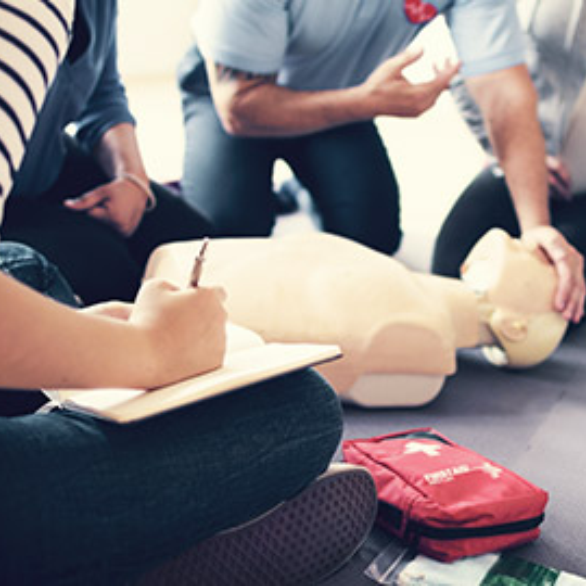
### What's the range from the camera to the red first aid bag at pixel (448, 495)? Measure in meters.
I'd say 1.428 meters.

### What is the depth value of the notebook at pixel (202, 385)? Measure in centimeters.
Estimated at 121.9 centimeters.

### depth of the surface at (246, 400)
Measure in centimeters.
Estimated at 127.1 centimeters.

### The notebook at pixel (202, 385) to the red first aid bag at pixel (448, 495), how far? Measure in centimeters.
That's roughly 32.7 centimeters.

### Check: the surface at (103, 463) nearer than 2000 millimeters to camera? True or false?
True

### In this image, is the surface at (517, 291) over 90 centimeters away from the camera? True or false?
True

